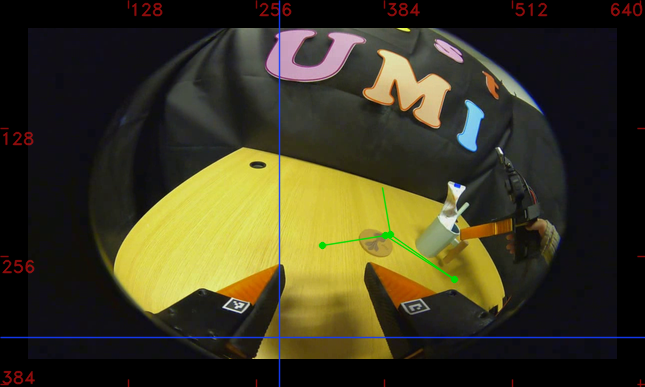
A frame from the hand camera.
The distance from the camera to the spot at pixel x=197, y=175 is 12.9 inches.
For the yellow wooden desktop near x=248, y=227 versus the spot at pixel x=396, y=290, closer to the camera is the spot at pixel x=396, y=290.
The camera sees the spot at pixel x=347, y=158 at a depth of 22.4 inches.
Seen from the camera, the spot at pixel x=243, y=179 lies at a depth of 14.8 inches.
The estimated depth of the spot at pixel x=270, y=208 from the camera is 12.5 inches.
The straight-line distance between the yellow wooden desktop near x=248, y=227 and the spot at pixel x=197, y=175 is 9.6 inches.
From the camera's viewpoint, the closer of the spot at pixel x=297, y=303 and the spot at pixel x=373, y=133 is the spot at pixel x=297, y=303.
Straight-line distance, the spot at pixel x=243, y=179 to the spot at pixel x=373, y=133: 17.6 inches.
